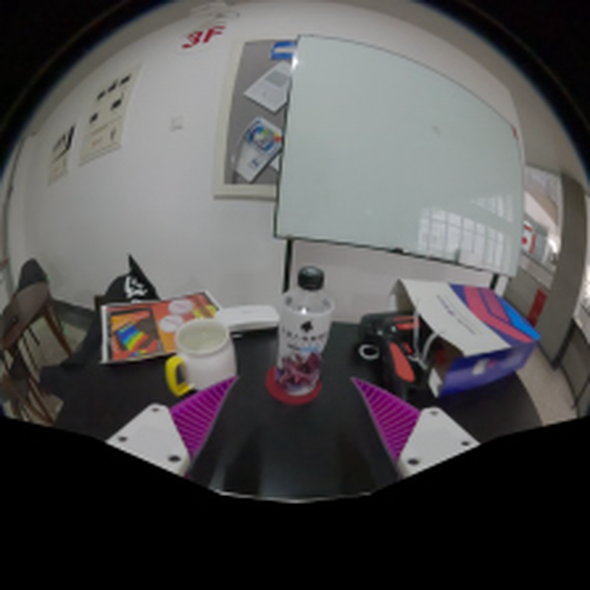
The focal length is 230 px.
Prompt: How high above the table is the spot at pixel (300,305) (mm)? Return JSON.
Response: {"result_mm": 160}

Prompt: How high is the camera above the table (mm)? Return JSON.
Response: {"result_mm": 289}

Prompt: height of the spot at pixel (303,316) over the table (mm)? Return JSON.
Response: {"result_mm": 152}

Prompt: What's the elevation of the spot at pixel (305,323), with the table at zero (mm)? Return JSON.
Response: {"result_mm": 144}

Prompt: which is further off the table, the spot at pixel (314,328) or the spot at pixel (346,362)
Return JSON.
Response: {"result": "spot at pixel (314,328)"}

